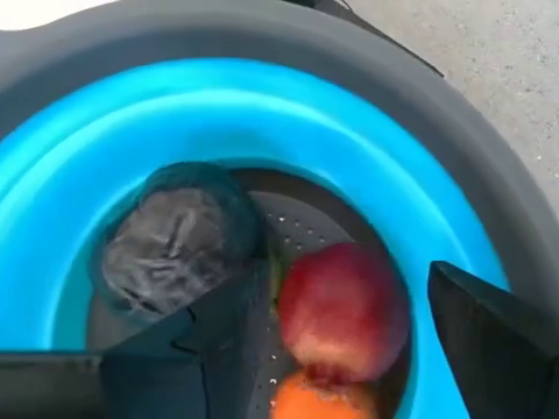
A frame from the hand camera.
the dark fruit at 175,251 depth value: 12 cm
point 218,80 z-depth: 12 cm
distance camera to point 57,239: 14 cm
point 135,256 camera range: 12 cm
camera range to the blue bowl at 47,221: 14 cm
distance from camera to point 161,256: 12 cm
